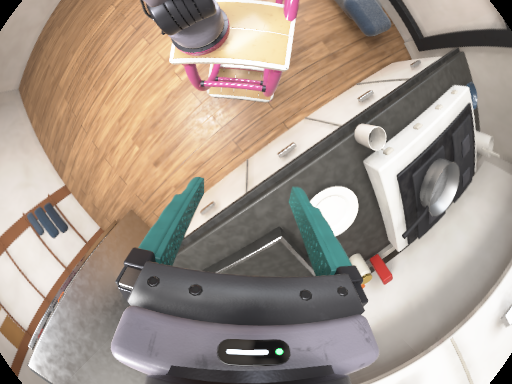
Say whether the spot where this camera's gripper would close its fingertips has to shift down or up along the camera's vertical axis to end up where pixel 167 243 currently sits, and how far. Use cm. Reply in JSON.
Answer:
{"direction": "down", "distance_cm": 2.7}

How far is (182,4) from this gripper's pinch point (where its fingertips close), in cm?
38.4

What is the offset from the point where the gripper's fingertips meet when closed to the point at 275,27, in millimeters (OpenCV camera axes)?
(67, -502, 227)

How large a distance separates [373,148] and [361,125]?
10.3 centimetres

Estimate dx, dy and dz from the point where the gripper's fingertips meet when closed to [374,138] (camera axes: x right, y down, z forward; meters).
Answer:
(0.490, -0.216, 0.443)

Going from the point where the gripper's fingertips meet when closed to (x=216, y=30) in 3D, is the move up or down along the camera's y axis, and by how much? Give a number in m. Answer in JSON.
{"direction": "up", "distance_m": 0.424}

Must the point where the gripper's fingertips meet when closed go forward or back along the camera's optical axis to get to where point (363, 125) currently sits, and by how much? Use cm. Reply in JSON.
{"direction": "forward", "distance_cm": 42.1}

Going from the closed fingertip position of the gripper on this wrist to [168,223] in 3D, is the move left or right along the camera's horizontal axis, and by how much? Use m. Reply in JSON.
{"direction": "left", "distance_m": 0.042}

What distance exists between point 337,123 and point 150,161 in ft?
5.358

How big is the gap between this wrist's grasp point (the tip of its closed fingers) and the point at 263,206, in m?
0.604

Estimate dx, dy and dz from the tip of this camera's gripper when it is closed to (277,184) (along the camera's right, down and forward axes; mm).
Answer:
(95, -29, 571)

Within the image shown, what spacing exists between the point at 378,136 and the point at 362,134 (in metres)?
0.087

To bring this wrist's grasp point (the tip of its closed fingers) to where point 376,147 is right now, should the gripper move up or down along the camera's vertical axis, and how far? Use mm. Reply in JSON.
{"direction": "up", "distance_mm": 169}

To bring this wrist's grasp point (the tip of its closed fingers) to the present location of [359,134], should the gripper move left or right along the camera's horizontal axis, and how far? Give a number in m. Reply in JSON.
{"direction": "right", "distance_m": 0.405}

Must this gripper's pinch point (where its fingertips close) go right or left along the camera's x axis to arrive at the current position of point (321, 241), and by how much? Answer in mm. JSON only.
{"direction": "right", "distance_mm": 46}

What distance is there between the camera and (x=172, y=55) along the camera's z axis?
1.379 feet

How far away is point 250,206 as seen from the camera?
0.767 metres

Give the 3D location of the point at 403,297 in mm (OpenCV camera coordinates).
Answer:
(877, 627, 700)

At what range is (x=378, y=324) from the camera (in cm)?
69.0

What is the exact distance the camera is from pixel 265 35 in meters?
0.408
